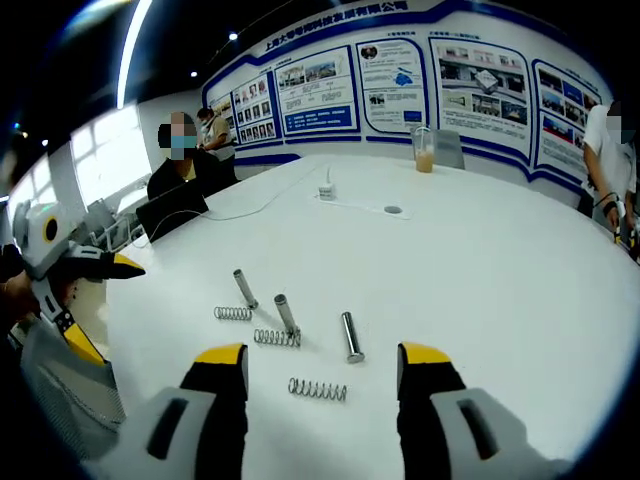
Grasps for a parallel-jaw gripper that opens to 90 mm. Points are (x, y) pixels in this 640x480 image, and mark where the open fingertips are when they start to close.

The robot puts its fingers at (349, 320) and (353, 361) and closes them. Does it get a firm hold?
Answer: No

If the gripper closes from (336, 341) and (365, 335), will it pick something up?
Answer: Yes

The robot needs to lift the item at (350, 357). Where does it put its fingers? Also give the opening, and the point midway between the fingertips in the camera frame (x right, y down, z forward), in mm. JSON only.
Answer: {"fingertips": [[335, 339], [367, 336]], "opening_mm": 34, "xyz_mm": [29, 94, 203]}

